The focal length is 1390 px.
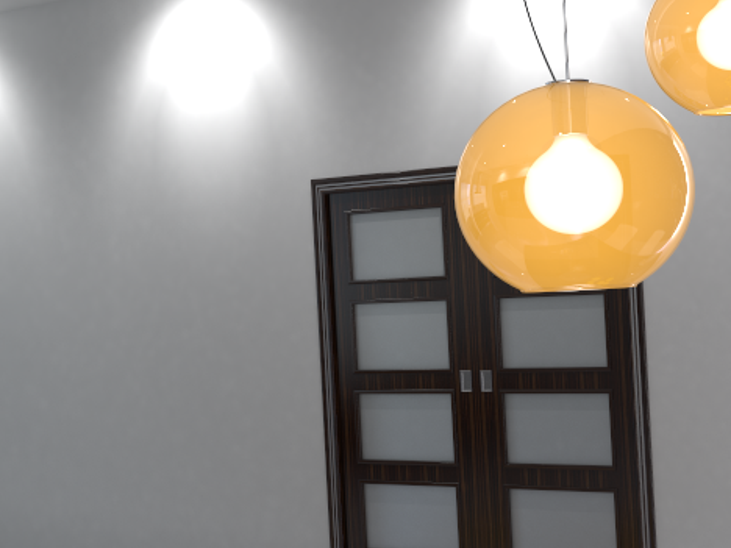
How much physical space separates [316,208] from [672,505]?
7.60 ft

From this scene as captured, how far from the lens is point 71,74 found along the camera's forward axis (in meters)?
7.93

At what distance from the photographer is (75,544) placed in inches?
316

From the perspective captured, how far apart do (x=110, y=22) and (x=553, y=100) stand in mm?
6150

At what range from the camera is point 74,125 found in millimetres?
7931

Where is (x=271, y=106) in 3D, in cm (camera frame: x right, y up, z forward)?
(-48, 86, 717)

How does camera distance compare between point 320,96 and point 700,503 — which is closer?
point 700,503

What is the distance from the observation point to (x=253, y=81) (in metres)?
7.23

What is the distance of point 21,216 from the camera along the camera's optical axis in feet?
26.8

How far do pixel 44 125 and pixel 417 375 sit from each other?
9.19 feet

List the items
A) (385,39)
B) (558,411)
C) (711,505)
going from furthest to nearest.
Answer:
(385,39), (558,411), (711,505)

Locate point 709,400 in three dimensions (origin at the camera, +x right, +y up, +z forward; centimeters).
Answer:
(149, -55, 593)

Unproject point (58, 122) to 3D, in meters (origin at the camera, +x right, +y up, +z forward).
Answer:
(-1.74, 0.86, 8.00)

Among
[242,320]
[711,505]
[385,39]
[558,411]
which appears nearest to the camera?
[711,505]

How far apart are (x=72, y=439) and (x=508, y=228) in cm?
643

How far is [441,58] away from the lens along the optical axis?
662cm

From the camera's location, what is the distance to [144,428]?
771 centimetres

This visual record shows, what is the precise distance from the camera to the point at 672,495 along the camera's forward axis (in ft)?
19.8

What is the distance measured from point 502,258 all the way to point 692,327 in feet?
13.7

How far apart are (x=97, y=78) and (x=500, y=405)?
3027 mm

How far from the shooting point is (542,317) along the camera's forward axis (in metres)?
6.40

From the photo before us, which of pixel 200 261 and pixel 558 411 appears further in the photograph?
pixel 200 261

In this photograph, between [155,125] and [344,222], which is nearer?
[344,222]
